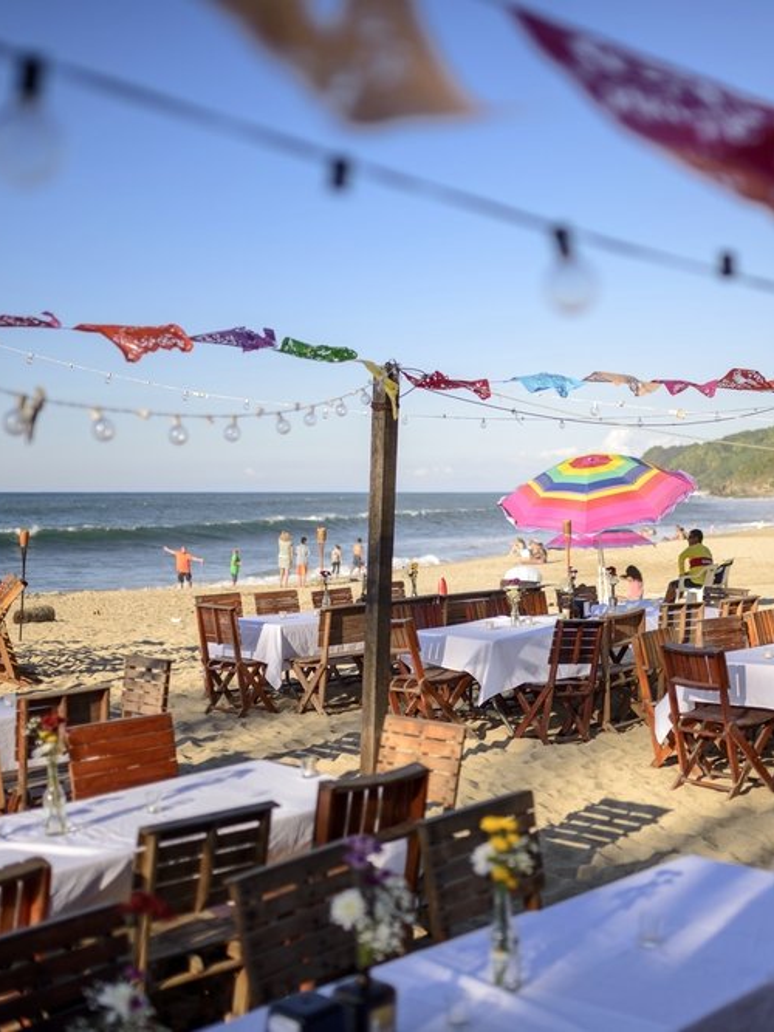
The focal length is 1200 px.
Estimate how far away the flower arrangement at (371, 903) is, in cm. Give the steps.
Endpoints: (366, 836), (366, 971)
Actual size ≈ 30.6 cm
Apparent size = 971 - 836 = 135 px
Distance from the camera = focal length * actual size / apparent size = 1200 * 30.6 / 135 = 272.0 cm
